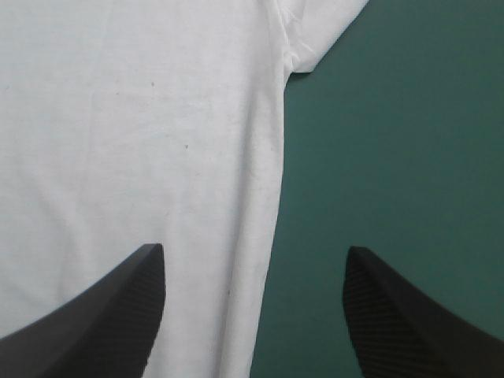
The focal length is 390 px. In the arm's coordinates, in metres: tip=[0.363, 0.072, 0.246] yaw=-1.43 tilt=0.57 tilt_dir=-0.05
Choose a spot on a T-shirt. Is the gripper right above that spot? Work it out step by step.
T-shirt: at (134, 118)
Going straight down, the gripper lands at: (225, 257)
Offset right in the image ≈ -0.069 m
Offset up in the image ≈ 0.098 m
Image right, in the arm's axes = (cos(yaw), sin(yaw)) = (cos(-1.43), sin(-1.43)) = (0.140, -0.990)
Image up, in the arm's axes = (-sin(yaw), cos(yaw)) = (0.990, 0.140)
Move = offset right × image right + offset up × image up = -0.069 × (0.140, -0.990) + 0.098 × (0.990, 0.140) = (0.087, 0.082) m
Target = tip + move = (0.363, 0.072) + (0.087, 0.082) = (0.450, 0.154) m
Length of the move = √(0.087² + 0.082²) = 0.120 m
Lined up (within 0.02 m)? 0.120 ≥ 0.02, so no
